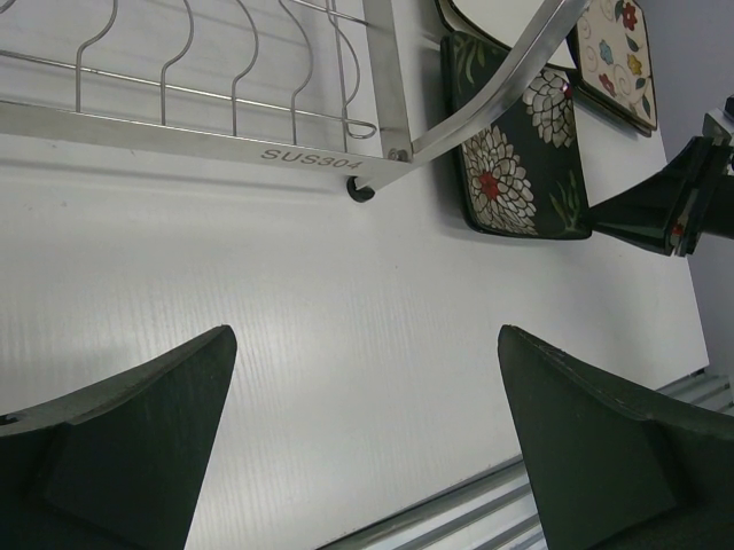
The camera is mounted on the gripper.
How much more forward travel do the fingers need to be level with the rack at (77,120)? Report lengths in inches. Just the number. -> 4
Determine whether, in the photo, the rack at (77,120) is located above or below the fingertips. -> above
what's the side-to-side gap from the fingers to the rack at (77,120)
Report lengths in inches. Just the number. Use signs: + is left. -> +5
